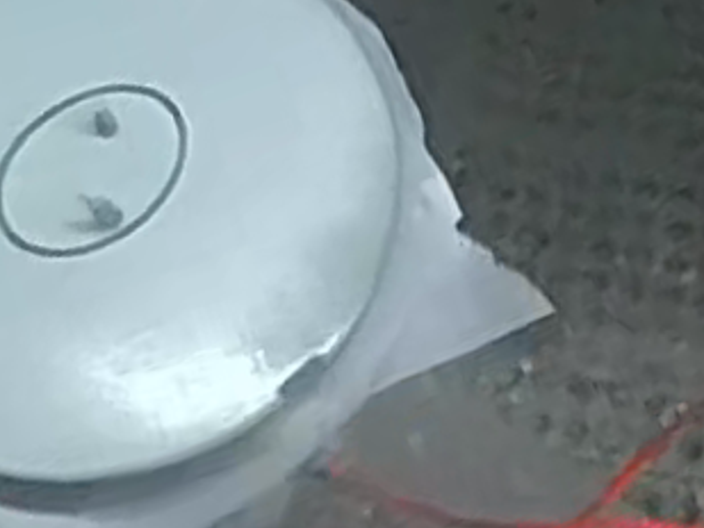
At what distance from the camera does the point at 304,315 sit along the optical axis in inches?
17.14

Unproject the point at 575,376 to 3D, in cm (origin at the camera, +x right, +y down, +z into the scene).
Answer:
(21.3, 10.6, 146.6)

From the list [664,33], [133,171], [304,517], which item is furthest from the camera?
[664,33]

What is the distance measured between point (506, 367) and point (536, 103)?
26.2 cm

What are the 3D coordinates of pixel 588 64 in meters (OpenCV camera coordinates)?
(0.236, -0.198, 1.507)

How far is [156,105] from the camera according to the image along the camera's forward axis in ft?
1.49

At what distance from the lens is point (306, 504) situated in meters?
1.37

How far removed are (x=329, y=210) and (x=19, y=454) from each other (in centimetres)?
10.9

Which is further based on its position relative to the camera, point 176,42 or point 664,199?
point 664,199

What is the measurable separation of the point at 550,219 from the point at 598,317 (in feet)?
0.34

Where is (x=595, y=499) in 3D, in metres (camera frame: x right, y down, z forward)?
(0.225, 0.215, 1.429)

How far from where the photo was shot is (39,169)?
446 mm

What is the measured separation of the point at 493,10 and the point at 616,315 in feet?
1.07

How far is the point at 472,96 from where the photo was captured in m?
1.51

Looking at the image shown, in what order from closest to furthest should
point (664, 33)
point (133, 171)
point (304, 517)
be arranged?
point (133, 171)
point (304, 517)
point (664, 33)

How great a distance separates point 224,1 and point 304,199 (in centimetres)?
6.7

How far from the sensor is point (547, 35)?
59.60 inches

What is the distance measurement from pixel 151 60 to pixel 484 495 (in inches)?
40.03

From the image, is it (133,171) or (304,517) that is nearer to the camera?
(133,171)

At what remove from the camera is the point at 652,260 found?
148.0 cm

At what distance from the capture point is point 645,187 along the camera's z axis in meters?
1.49

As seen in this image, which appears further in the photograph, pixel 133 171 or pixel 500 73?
pixel 500 73

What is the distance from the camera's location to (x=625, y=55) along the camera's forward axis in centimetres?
150.2
